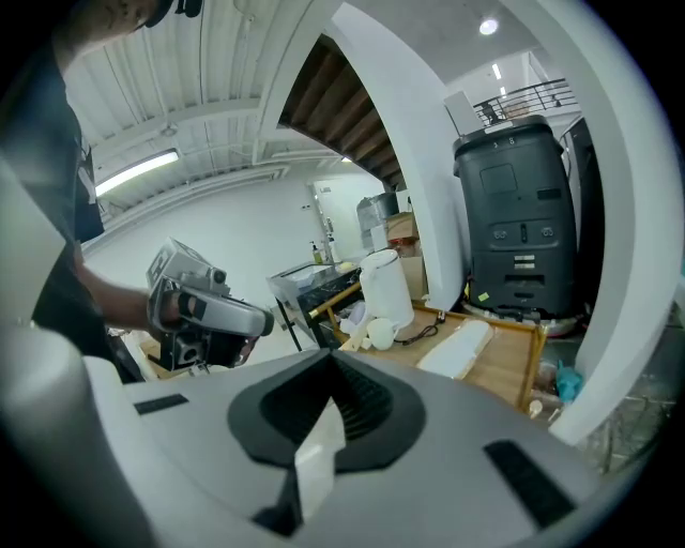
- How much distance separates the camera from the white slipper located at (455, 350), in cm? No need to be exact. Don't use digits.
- Thirty-three centimetres.
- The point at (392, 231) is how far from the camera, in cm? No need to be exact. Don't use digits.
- One hundred fifty-one centimetres.
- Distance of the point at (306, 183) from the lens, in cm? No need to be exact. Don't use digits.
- Three hundred thirty-five centimetres.
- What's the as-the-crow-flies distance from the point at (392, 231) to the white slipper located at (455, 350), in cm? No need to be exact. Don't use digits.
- One hundred thirty-five centimetres.
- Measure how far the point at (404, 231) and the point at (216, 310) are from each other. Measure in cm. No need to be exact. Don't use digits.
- One hundred fifty centimetres.
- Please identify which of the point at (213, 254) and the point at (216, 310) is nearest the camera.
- The point at (216, 310).
